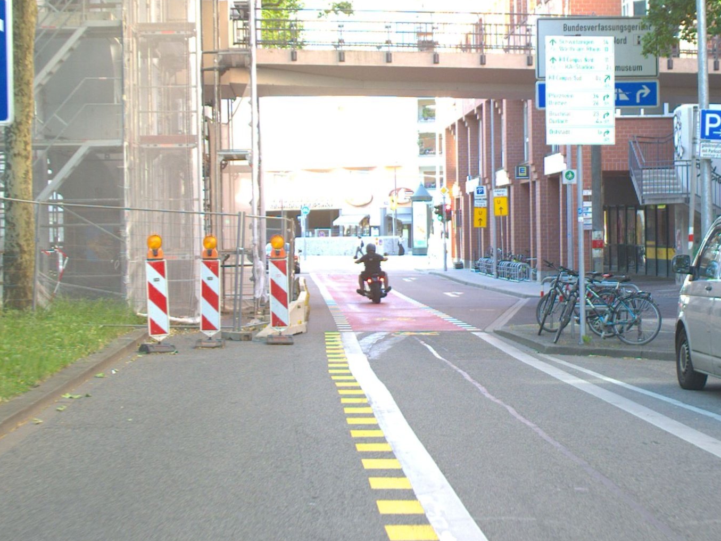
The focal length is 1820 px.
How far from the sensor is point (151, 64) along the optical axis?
31616 millimetres

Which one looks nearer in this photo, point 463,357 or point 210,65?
point 463,357

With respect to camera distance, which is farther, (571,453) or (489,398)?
(489,398)

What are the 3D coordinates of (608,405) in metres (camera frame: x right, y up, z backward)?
(2.35, -1.27, -17.29)

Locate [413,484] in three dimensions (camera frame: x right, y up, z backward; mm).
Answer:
(336, -1350, -11565)

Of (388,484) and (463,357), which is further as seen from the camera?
(463,357)

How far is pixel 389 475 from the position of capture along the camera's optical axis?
12101mm

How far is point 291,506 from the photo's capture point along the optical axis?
1070 cm

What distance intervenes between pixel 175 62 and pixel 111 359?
53.2ft

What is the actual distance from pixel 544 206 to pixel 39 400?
56266 mm

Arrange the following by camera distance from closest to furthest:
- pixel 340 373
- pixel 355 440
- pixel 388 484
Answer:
pixel 388 484, pixel 355 440, pixel 340 373

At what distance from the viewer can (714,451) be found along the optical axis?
1345cm

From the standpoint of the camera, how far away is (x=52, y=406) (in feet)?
53.2

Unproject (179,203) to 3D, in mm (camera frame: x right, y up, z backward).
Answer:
(-3134, 1155, -31665)

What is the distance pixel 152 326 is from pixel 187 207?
2831 millimetres

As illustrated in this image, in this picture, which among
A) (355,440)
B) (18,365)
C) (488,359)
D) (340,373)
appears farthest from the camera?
(488,359)

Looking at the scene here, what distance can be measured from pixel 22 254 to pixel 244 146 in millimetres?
12106

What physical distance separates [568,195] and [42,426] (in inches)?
1980

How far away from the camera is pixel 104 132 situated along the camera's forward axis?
123 feet

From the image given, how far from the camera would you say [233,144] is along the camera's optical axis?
121 ft

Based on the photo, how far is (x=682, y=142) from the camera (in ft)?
185

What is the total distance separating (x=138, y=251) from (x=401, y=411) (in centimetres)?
2167

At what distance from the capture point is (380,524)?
996cm
